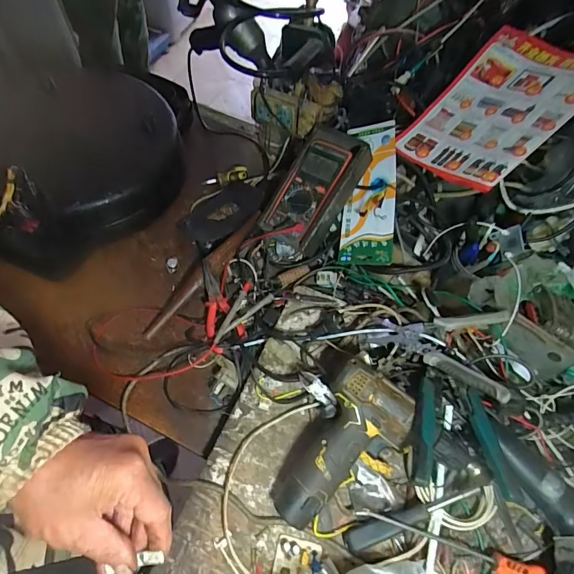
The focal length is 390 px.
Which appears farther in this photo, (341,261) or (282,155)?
(282,155)

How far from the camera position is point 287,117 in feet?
2.209

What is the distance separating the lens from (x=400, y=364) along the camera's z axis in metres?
0.523

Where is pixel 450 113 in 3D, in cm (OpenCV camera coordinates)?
(26.9, -28.5, 64.5)

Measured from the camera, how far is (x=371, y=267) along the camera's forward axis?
0.632 m

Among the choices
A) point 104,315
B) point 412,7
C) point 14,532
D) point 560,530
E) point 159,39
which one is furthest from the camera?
point 159,39

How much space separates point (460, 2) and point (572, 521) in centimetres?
78.1

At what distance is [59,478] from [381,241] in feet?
1.693

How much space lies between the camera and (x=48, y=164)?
43.32 inches

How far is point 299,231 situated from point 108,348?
345 millimetres

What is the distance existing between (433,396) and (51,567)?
41.0 cm

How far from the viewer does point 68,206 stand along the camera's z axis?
57.8 cm

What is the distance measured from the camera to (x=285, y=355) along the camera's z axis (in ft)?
1.810

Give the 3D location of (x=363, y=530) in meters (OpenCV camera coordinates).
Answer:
(0.086, 0.274, 0.443)

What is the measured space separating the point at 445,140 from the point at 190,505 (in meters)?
0.636

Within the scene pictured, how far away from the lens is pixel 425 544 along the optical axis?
0.431 m

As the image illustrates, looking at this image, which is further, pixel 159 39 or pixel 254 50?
pixel 159 39

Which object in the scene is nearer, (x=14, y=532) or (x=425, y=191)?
(x=14, y=532)

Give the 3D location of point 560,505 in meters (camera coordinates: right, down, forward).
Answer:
(0.292, 0.234, 0.419)

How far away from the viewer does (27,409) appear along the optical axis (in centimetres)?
27.0

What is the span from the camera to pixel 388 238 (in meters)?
0.625

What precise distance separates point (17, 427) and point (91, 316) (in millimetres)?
362

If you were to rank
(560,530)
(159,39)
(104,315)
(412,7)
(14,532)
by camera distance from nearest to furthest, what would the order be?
(14,532) < (560,530) < (104,315) < (412,7) < (159,39)
